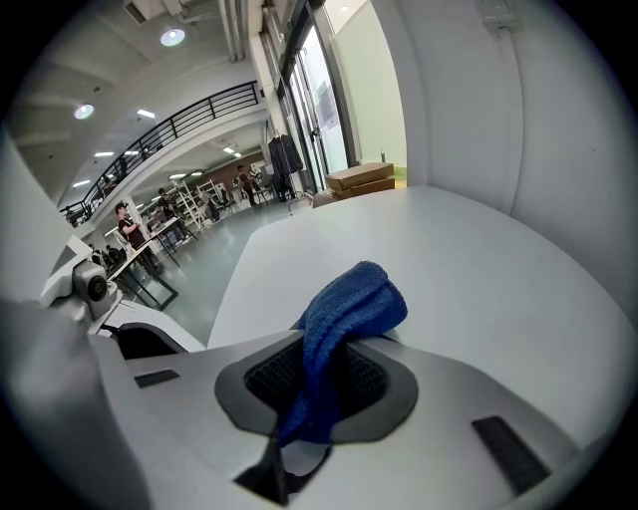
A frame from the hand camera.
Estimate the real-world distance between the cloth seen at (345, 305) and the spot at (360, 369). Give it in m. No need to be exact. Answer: 0.04 metres
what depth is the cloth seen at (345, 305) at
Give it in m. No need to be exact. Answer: 0.09 metres
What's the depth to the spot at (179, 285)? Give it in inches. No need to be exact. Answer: 71 inches
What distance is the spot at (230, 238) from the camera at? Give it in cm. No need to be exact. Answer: 265 centimetres
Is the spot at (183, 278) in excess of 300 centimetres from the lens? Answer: no
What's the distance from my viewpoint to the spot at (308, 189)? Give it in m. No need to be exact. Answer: 3.27 metres
